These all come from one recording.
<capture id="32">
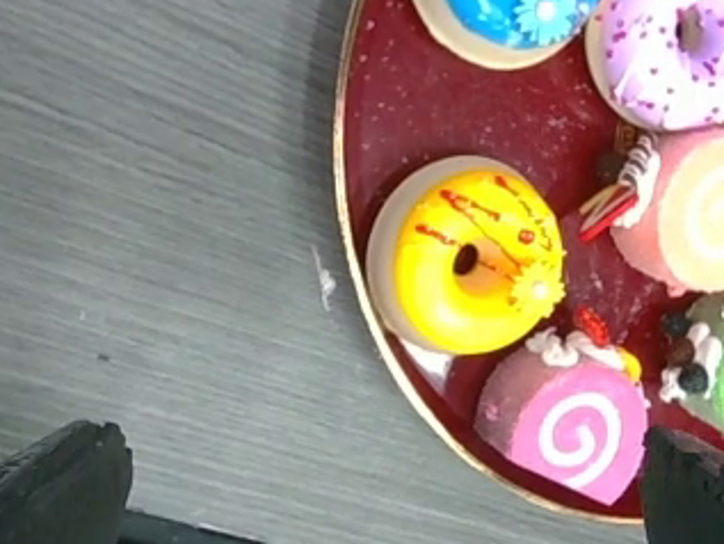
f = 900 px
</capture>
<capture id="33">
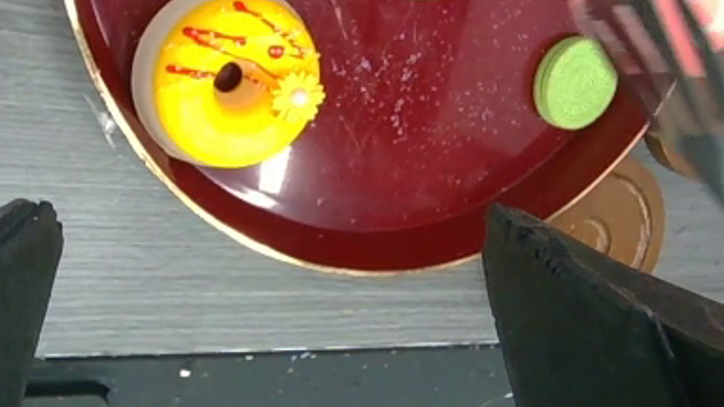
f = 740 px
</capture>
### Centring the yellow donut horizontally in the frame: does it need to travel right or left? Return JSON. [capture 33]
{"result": "right"}

